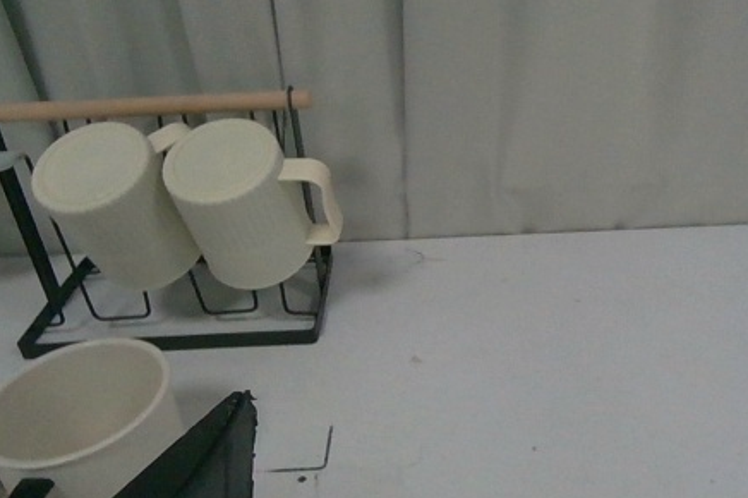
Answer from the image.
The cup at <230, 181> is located 35.7 cm from the end effector's fingertips.
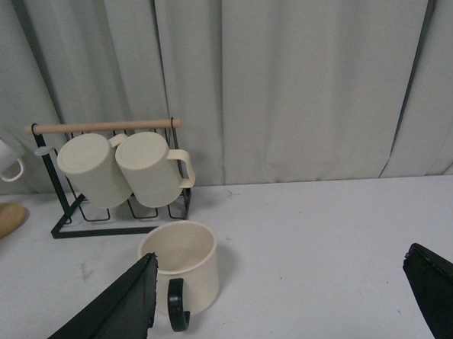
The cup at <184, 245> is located 33.7 cm from the end effector's fingertips.
